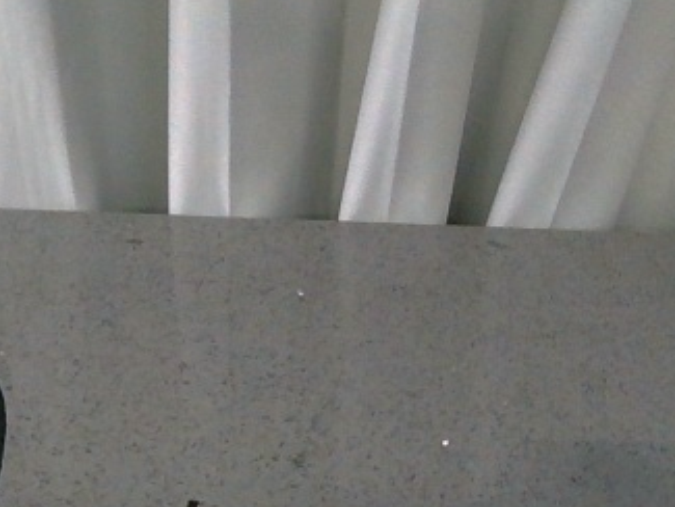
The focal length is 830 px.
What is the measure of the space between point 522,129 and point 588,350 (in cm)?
17.3

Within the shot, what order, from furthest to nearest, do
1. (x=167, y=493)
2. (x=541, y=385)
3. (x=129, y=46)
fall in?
(x=129, y=46) → (x=541, y=385) → (x=167, y=493)

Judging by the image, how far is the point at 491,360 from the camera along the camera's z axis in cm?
53.6

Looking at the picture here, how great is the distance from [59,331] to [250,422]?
0.14 metres

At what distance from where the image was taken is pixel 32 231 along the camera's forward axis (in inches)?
24.07

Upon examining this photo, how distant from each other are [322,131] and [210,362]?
22.4cm

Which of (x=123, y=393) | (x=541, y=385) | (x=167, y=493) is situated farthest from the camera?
(x=541, y=385)

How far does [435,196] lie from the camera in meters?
0.65

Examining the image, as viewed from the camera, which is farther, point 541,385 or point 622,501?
point 541,385

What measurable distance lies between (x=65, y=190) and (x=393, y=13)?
0.28m

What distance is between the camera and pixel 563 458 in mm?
473

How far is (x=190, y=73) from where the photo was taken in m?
0.57

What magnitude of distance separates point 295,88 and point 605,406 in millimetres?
300

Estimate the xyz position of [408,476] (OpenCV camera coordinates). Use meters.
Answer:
(0.036, 0.118, 0.450)

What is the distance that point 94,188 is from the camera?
646mm

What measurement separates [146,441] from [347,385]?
12.4 centimetres

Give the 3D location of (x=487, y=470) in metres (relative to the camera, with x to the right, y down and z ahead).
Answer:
(0.079, 0.116, 0.458)

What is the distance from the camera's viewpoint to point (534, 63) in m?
0.61

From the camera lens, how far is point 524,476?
0.46 meters

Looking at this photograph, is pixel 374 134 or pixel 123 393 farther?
pixel 374 134

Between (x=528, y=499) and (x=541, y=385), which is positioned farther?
(x=541, y=385)

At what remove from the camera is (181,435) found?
45.8cm

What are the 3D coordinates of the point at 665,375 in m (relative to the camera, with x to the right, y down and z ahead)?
(0.202, 0.075, 0.539)
